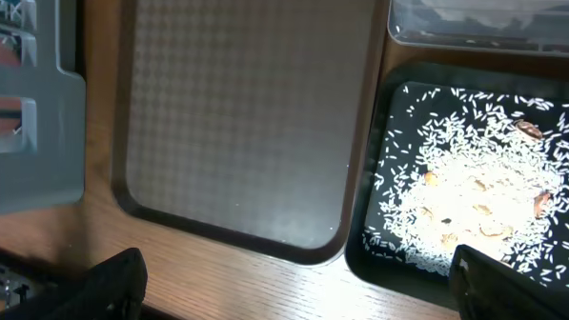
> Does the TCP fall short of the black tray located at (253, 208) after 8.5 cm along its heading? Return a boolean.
True
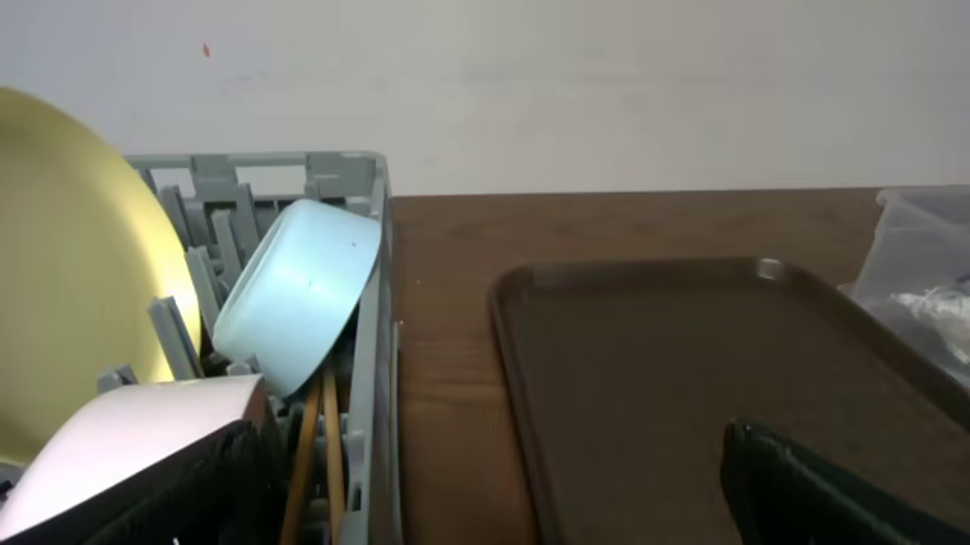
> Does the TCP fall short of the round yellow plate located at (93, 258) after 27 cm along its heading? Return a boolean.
False
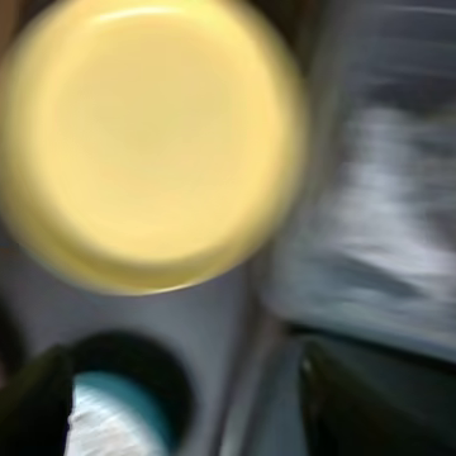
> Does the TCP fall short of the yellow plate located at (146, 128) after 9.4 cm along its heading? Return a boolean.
True
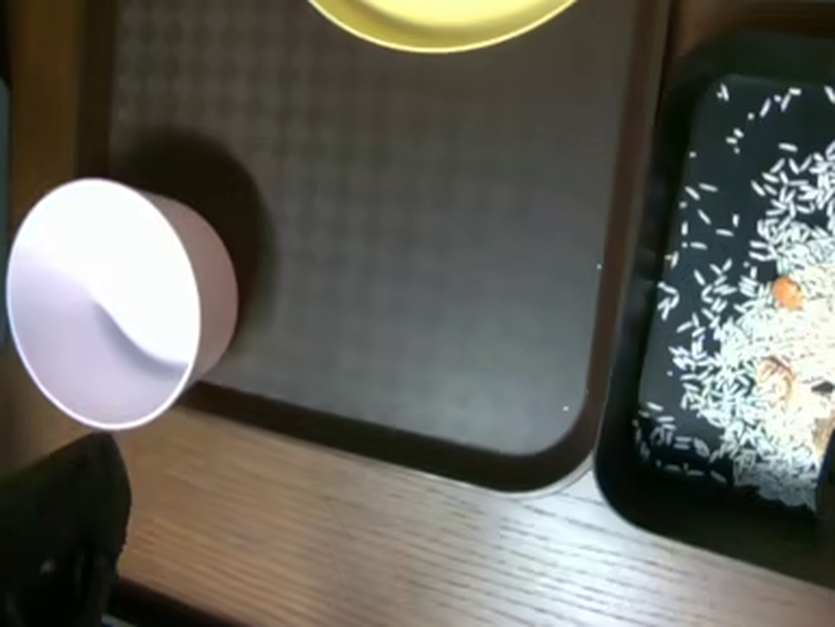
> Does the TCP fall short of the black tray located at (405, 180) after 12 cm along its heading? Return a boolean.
True
